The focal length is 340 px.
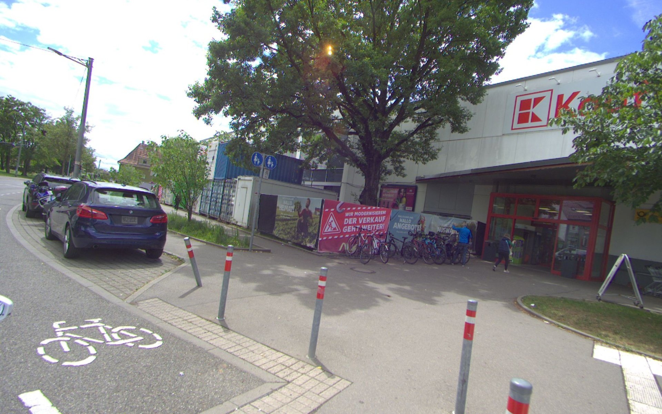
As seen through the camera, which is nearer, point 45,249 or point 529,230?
point 45,249

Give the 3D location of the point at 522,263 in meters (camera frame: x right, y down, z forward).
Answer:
(10.90, 2.62, 19.50)

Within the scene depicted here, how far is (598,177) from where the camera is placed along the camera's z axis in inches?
297

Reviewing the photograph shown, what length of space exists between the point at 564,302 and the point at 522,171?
28.2 feet

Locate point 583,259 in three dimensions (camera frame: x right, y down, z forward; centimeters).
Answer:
(1115, 185, 1512)

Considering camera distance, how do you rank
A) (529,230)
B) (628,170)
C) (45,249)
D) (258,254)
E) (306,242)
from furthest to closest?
1. (529,230)
2. (306,242)
3. (258,254)
4. (628,170)
5. (45,249)

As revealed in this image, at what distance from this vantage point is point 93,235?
255 inches

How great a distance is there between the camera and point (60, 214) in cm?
765

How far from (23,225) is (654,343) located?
15.9 meters

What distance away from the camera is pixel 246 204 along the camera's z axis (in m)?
19.6

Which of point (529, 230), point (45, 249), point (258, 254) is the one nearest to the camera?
point (45, 249)

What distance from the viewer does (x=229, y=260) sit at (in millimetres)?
8574

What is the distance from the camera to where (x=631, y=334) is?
20.2ft

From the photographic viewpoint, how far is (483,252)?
61.4 feet

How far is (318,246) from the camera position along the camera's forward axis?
1276 centimetres

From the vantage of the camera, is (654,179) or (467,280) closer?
(654,179)

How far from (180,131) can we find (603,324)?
49.3ft

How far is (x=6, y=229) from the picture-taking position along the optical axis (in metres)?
9.50

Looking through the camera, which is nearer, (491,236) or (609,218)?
(609,218)

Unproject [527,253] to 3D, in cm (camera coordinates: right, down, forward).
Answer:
(1169, 214, 2041)

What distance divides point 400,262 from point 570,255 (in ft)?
25.9

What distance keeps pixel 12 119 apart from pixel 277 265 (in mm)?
96148

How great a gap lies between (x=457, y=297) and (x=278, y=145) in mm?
9178
